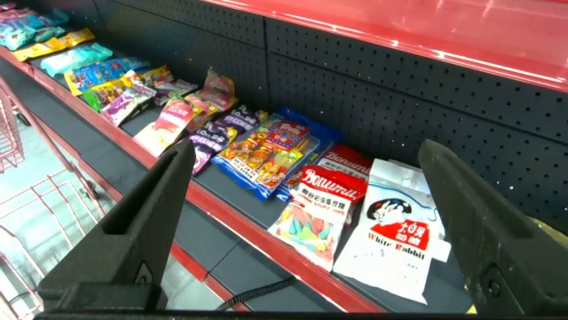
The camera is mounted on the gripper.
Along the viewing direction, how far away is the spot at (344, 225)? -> The camera is 19.5 in from the spot at (344, 225).
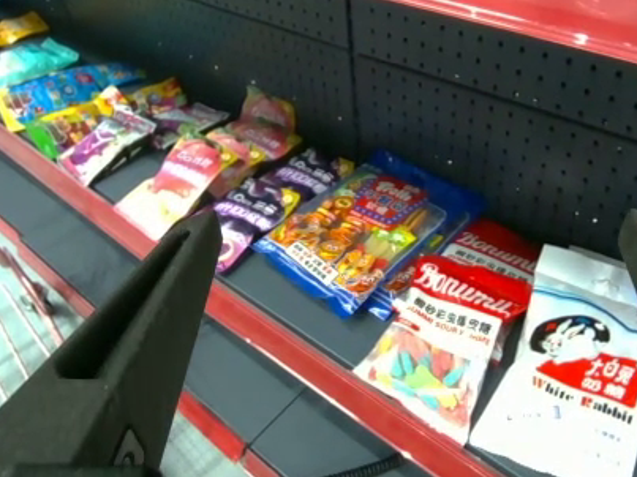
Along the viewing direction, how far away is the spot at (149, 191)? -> The camera is 30.0 in from the spot at (149, 191).
